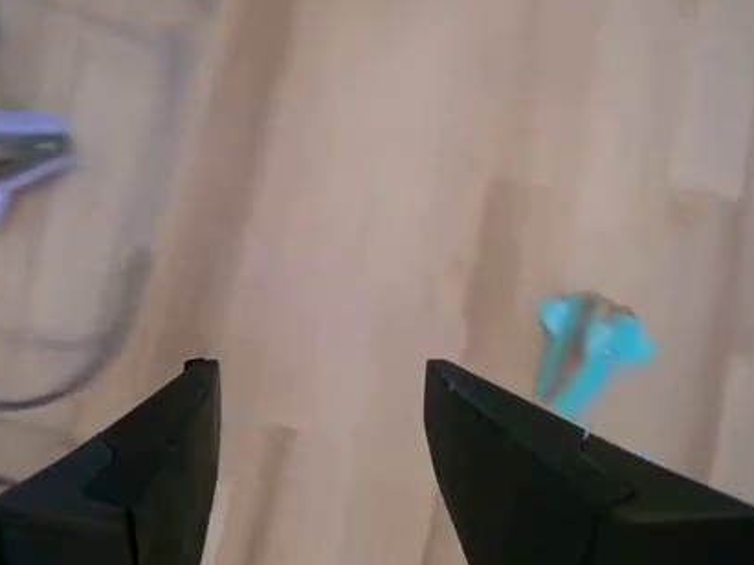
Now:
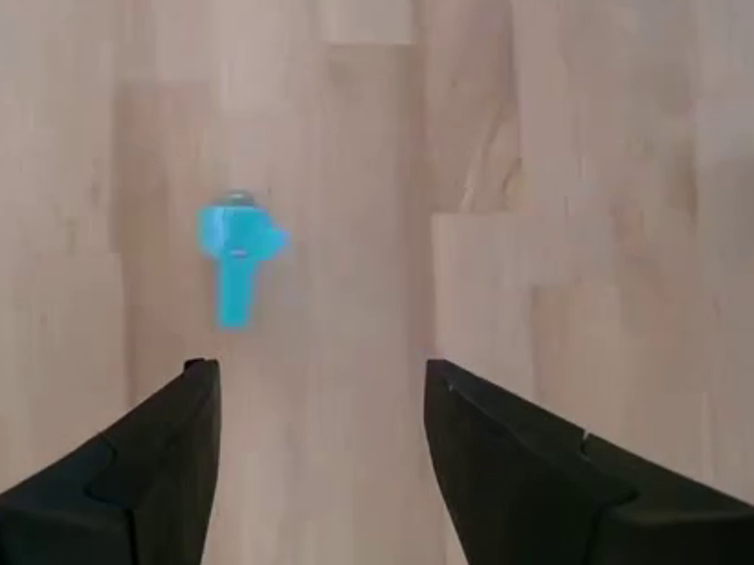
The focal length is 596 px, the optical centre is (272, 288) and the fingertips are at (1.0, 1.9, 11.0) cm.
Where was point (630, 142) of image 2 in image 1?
out of view
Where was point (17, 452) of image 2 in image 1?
[341, 485]
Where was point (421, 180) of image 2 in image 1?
[726, 323]
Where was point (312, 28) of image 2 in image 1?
[661, 163]
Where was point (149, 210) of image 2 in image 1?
[500, 290]
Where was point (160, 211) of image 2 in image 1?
[509, 294]
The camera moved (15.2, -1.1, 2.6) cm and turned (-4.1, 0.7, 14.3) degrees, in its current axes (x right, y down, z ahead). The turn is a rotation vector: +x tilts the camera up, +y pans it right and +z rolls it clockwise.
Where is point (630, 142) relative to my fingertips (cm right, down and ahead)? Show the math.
Same point in image 1: out of view, so can't triangulate
Depth ≈ 28.7 cm
Right of the camera ≈ 17.4 cm
Down from the camera ≈ -7.1 cm
Offset = (right, down, depth) - fingertips = (17.4, -7.1, 28.7) - (1.0, 1.9, 11.0) = (16.4, -9.0, 17.7) cm
If I closed now, would that point be between the fingertips? no
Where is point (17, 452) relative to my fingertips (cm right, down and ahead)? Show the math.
Same point in image 1: (341, 485)
Lens distortion: small
With the camera's turn undone = (341, 485) rotated by (4.1, -0.7, -14.3) degrees = (373, 417)
Shift in x = 373 - 17 = 356 px
Pixels from centre = 373 - 272 = 101 px
Depth = (focal length * move right - pixels from centre * move ahead) / shift = (596 * 15.2 - 101 * 2.6) / 356 = (9059.2 - 262.6) / 356 = 8796.6 / 356 = 24.7 cm
Right of the camera ≈ -10.7 cm
Down from the camera ≈ 6.9 cm
Offset = (right, down, depth) - fingertips = (-10.7, 6.9, 24.7) - (1.0, 1.9, 11.0) = (-11.7, 5.0, 13.7) cm
If I closed now, would that point be between the fingertips? no
